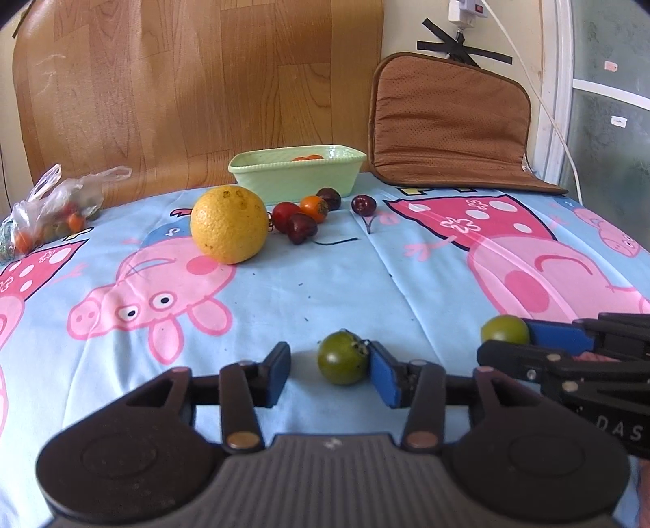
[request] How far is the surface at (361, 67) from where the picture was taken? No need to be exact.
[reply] Somewhere near 0.42 m.
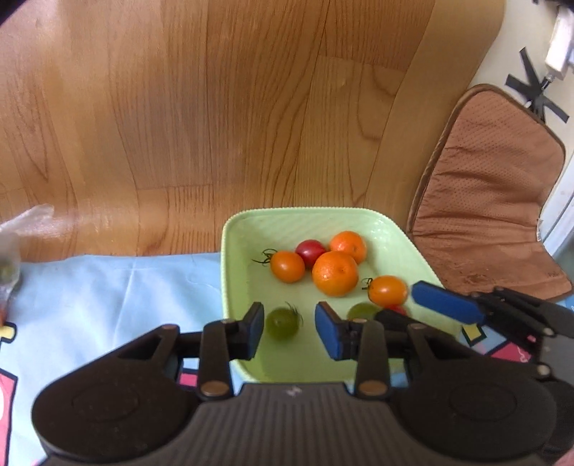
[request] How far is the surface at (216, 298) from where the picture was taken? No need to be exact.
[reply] Somewhere near 0.22 m.
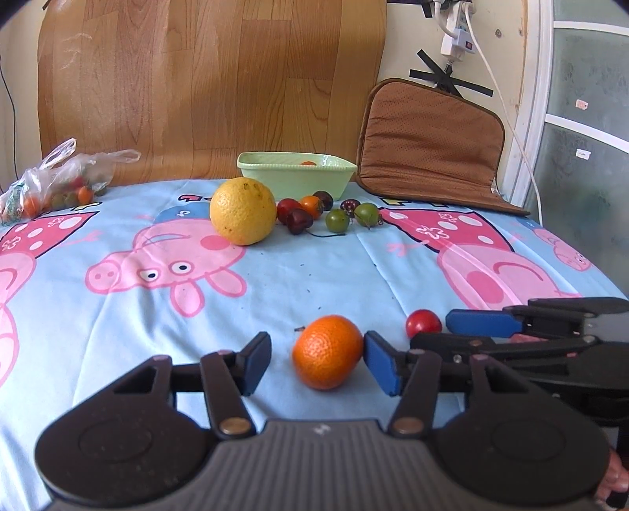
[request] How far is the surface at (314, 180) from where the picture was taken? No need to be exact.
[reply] Somewhere near 0.38 m.
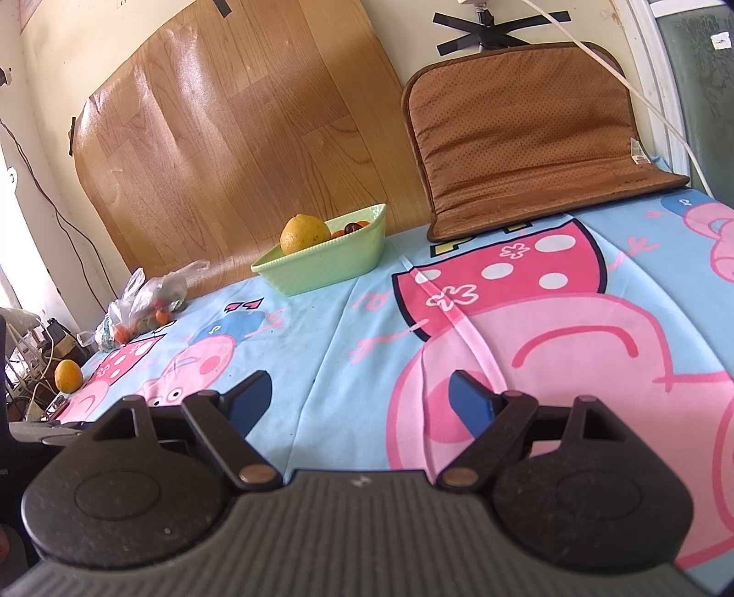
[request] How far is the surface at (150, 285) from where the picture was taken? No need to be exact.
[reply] Somewhere near 0.58 m.
